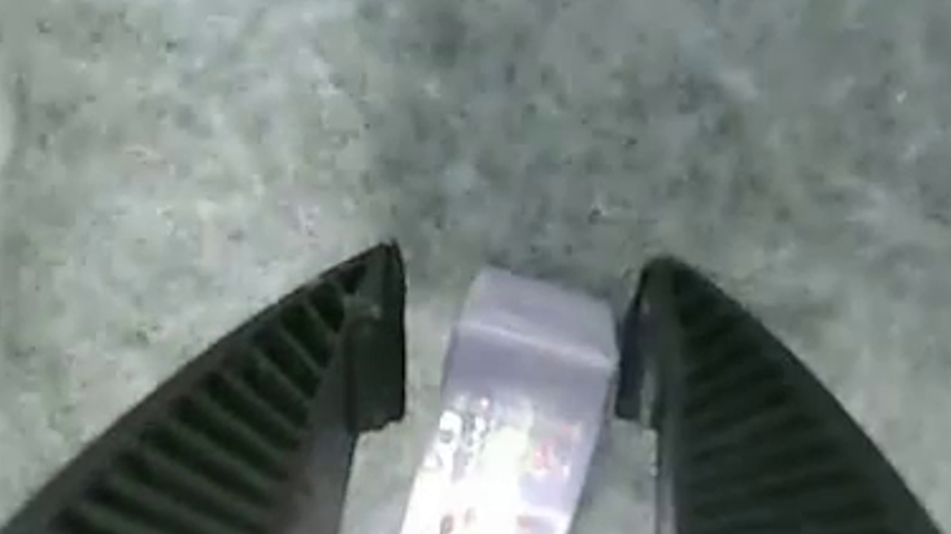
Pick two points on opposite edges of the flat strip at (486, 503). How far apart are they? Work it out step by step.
Actual size ≈ 1.7 cm
Opposite edges: (414, 484), (570, 525)
Size in the image = √((570 - 414)² + (525 - 484)²) = 161 px
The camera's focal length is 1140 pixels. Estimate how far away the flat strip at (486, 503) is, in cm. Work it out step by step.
Distance = focal length × actual size / size in the image = 1140 × 1.7 / 161 = 12.0 cm
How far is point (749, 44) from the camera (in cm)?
11.6
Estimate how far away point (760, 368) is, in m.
0.107
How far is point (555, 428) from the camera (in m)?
0.117
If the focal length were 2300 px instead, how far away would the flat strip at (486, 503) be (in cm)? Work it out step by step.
Distance = focal length × actual size / size in the image = 2300 × 1.7 / 161 = 24.3 cm
